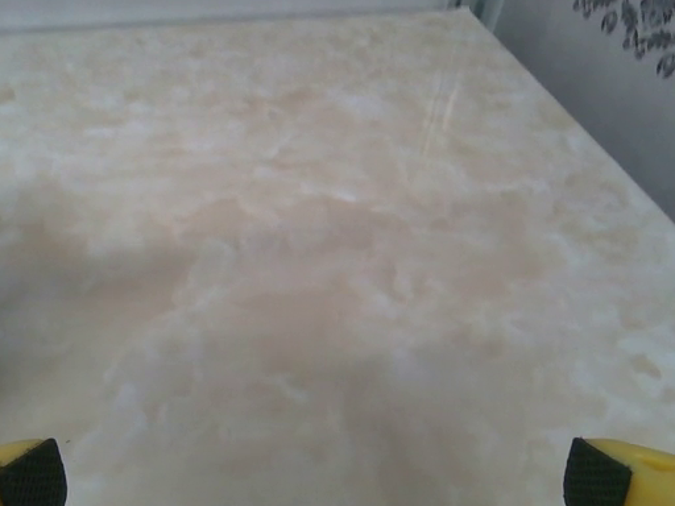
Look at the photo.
camera distance: the spot at pixel (136, 378) less than the spot at pixel (575, 69)?
=> Yes.
camera distance: the spot at pixel (276, 276) less than the spot at pixel (434, 431)?
=> No.
camera distance: the spot at pixel (32, 328) less than the spot at pixel (264, 28)?
=> Yes.
how far away is the spot at pixel (584, 73) from the camera in this shot
Give it in inches.
=> 15.5
